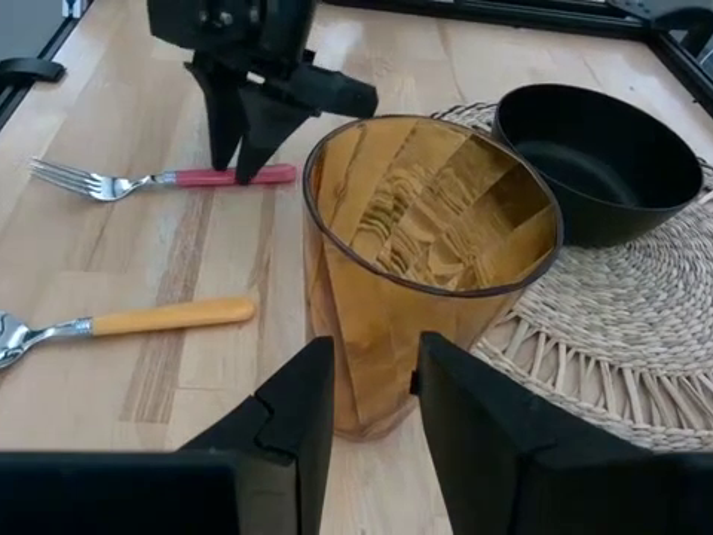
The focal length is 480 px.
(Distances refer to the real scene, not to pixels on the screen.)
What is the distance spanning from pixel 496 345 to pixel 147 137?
1.063ft

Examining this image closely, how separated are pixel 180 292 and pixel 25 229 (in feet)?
0.400

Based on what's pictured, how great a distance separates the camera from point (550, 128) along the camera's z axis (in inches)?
17.75

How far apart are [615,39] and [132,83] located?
638mm

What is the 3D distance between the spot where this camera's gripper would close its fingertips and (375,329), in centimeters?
5.4

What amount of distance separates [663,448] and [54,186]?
17.53 inches

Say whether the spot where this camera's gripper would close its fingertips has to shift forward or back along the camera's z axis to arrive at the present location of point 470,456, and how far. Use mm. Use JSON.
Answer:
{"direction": "back", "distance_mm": 33}

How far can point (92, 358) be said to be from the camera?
0.877ft

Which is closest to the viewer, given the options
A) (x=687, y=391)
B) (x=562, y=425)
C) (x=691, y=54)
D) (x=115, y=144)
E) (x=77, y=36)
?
(x=562, y=425)

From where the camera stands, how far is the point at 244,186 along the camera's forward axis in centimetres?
37.9

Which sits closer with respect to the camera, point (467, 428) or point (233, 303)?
point (467, 428)

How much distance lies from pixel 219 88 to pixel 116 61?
0.216 metres

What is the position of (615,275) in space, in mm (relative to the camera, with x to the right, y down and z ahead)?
(197, 6, 379)

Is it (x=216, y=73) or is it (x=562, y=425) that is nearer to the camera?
(x=562, y=425)

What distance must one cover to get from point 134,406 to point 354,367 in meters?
0.141

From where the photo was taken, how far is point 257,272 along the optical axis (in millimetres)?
328

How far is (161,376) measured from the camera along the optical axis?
0.881ft

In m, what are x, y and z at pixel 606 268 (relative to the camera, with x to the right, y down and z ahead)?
(0.192, 0.001, 0.382)

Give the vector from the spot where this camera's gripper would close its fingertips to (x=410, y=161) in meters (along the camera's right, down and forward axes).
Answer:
(0.019, -0.064, 0.096)

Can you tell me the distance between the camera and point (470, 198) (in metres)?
0.207

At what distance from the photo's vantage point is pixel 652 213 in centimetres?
33.3

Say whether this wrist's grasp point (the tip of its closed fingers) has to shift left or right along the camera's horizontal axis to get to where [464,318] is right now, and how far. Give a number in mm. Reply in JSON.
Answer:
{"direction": "right", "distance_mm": 30}

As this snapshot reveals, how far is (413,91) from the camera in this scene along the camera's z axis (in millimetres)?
513

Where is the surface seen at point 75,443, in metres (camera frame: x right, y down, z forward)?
(-0.146, 0.091, 0.237)

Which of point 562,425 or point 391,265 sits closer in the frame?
point 562,425

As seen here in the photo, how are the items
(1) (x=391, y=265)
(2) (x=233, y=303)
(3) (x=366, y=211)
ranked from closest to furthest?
(3) (x=366, y=211), (1) (x=391, y=265), (2) (x=233, y=303)

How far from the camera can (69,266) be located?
11.94 inches
